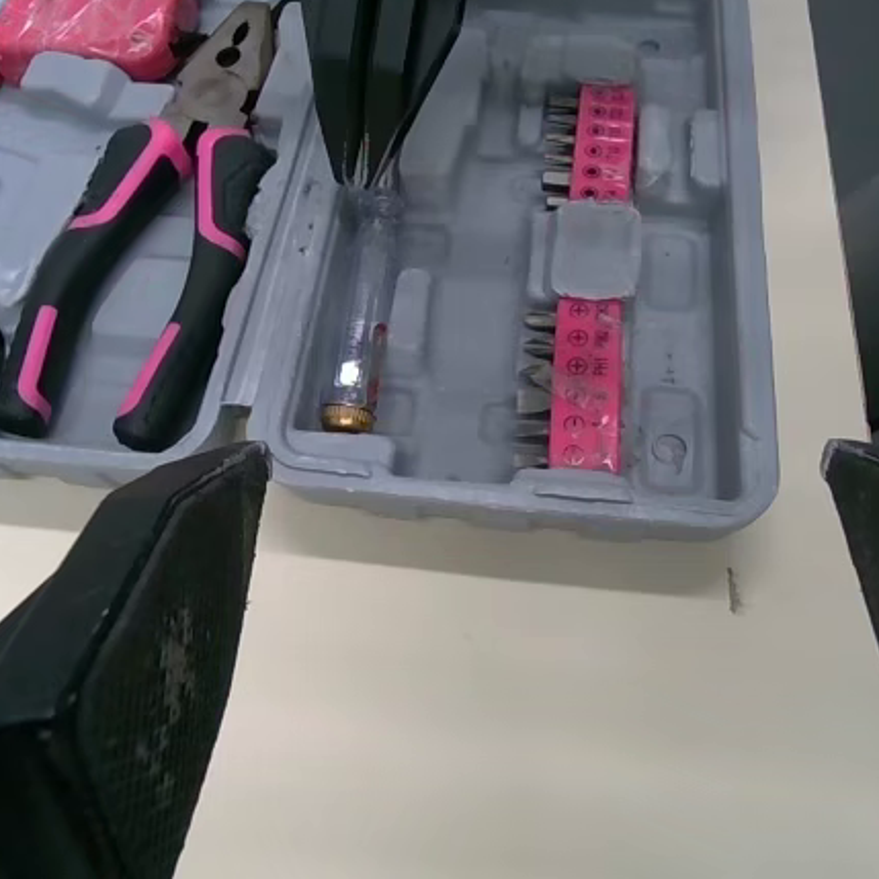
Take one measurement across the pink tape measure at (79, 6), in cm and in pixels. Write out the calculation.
Actual size: about 6.0 cm
Edge pixels: (2, 7), (196, 5)
Apparent size = sqrt((196 - 2)^2 + (7 - 5)^2) = 194 px
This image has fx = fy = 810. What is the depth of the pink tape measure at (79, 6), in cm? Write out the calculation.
Distance = focal length * actual size / apparent size = 810 * 6.0 / 194 = 25.1 cm
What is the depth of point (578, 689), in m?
0.175
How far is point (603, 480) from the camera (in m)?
0.174
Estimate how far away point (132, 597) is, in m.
0.063
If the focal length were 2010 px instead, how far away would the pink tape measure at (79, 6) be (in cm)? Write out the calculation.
Distance = focal length * actual size / apparent size = 2010 * 6.0 / 194 = 62.2 cm
